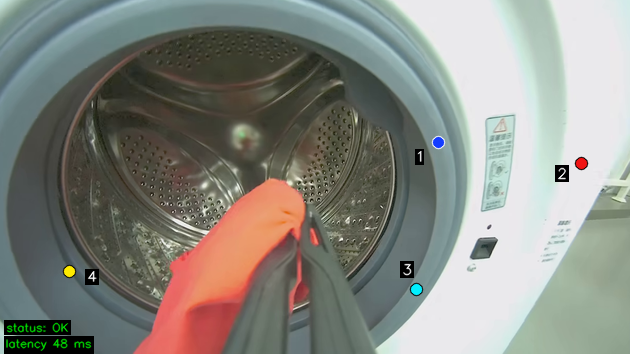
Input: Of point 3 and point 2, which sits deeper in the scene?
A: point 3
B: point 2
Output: A
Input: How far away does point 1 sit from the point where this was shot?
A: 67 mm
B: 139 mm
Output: B
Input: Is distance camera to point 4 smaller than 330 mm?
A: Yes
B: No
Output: A
